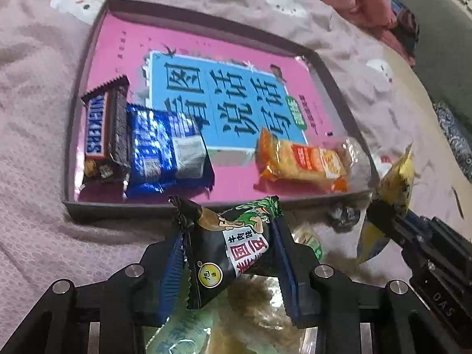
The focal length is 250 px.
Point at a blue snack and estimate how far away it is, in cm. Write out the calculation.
Location: (167, 153)
Opposite edges: (128, 149), (207, 151)
Size in the image = √((207 − 128)² + (151 − 149)²) = 79 px
True size ≈ 5.3 cm
Distance from the camera = focal length × true size / size in the image = 250 × 5.3 / 79 = 16.8 cm
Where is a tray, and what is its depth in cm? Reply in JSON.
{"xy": [233, 75], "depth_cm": 27.1}
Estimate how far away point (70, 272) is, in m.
0.111
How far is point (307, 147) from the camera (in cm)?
22.9
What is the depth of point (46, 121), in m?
0.150
